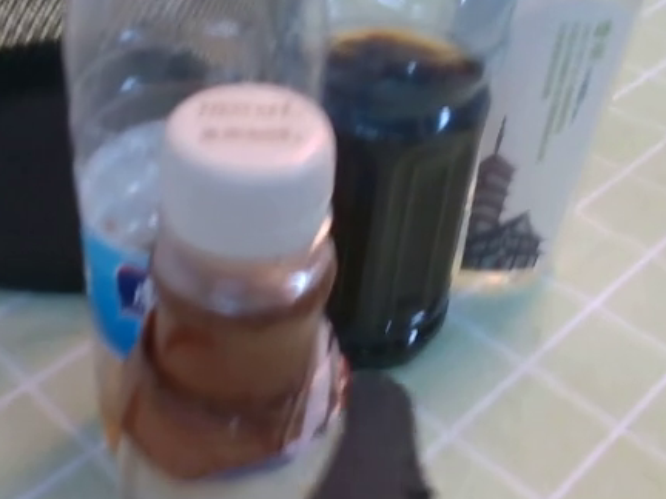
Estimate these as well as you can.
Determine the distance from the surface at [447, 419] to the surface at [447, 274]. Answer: 5.2 centimeters
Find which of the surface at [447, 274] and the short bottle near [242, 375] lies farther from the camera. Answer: the surface at [447, 274]
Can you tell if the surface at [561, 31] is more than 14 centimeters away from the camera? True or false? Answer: true
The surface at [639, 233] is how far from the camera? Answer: 42.8 centimeters
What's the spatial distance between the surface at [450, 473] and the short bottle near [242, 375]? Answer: 15.9 centimeters
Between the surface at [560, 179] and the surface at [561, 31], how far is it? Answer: 6.5 centimeters
